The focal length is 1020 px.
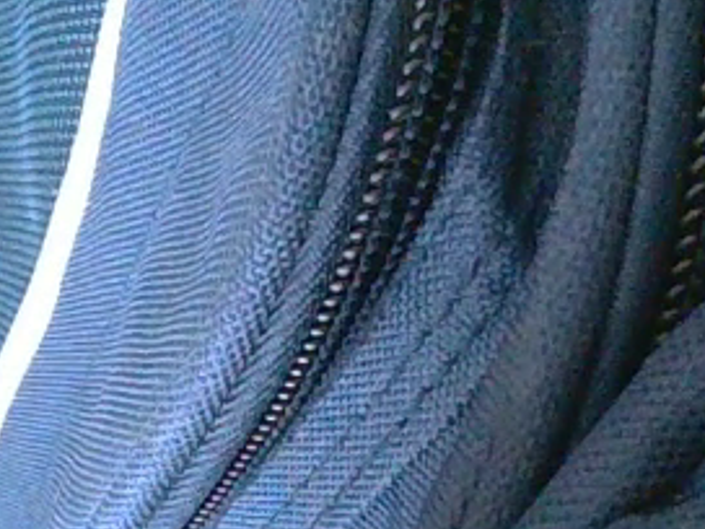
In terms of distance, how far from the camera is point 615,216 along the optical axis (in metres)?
0.082

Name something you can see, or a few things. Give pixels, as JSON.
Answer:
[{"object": "bag", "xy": [340, 130]}]

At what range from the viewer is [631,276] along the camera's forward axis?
0.264 ft

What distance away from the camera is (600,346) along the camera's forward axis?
0.262 feet

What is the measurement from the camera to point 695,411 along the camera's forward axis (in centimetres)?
7.1
